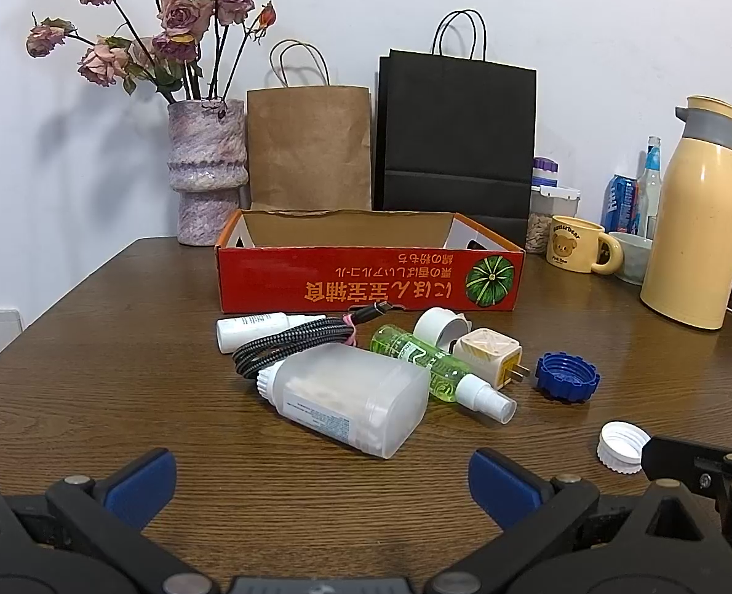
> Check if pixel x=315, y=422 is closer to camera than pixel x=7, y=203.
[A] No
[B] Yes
B
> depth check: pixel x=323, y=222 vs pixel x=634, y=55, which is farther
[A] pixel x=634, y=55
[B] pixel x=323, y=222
A
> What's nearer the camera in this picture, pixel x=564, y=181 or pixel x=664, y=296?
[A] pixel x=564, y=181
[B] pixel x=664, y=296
B
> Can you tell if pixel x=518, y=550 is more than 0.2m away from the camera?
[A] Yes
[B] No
B
